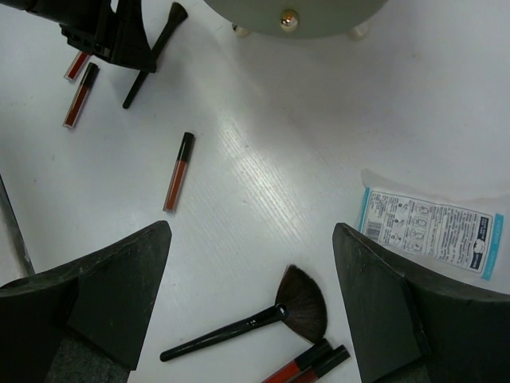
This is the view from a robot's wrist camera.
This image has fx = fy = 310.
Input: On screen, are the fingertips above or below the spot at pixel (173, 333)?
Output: above
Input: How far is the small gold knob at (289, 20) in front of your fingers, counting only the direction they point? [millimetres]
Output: 289 millimetres
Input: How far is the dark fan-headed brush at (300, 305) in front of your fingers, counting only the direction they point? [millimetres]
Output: 34 millimetres
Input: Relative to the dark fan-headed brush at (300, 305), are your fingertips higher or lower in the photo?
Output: higher
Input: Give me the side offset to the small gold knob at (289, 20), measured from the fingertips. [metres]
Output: 0.035 metres right
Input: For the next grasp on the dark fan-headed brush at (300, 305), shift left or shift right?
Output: right
